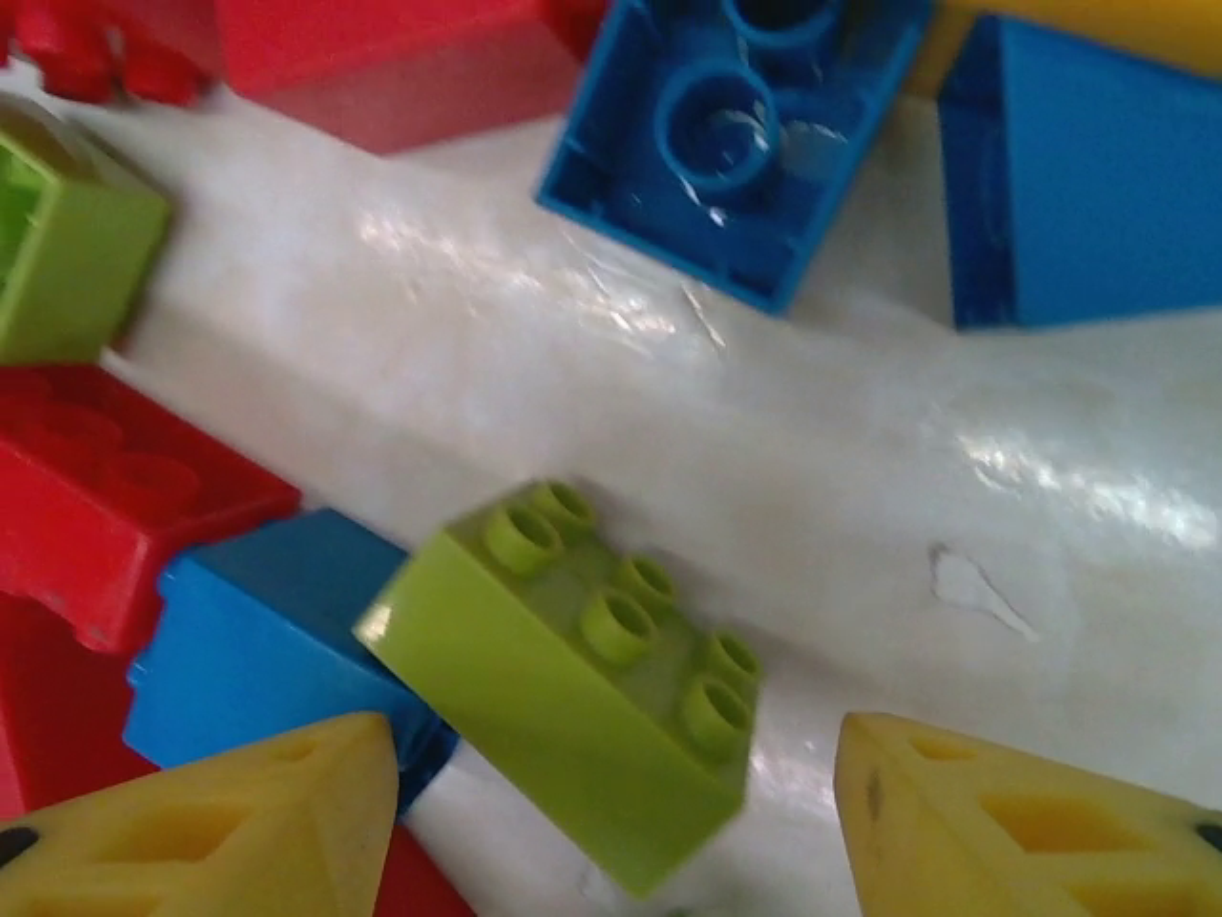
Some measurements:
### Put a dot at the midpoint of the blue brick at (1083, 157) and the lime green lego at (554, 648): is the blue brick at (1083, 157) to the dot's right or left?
right

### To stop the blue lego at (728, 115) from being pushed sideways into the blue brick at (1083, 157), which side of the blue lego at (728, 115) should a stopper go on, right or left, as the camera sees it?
right

